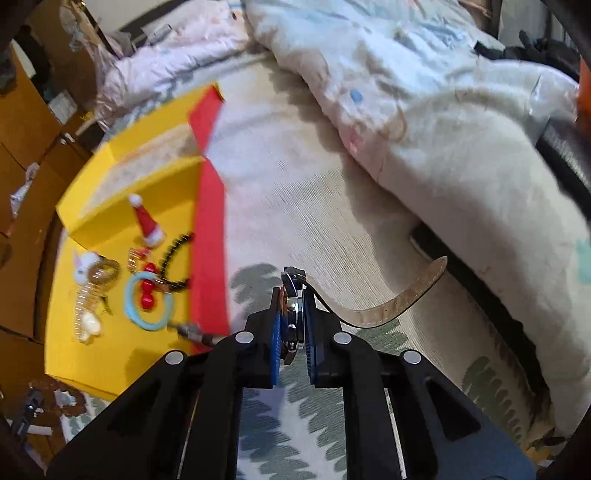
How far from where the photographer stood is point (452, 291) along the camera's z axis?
176mm

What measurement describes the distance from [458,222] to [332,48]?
1.051ft

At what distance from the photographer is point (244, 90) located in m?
0.416

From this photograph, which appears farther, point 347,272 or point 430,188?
point 347,272

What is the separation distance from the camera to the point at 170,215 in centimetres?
27.7

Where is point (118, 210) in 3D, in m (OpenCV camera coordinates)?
(-0.252, -0.038, 0.262)

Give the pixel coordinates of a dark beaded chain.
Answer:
(174, 259)

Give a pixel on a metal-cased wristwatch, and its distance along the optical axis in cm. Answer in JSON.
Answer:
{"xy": [294, 314], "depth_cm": 10.2}

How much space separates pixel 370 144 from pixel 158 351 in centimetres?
30.1

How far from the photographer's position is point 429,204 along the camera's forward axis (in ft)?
0.537

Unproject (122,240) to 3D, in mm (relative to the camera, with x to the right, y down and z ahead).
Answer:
(-260, 5, 282)

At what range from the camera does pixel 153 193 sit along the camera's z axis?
0.844 ft

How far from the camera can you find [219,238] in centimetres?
22.0

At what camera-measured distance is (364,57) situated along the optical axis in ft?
0.806

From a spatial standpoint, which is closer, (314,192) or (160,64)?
(314,192)

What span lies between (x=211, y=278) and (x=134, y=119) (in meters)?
0.681

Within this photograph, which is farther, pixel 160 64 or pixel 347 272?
pixel 160 64

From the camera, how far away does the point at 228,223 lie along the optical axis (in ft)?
0.811

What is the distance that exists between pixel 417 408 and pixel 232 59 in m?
0.852
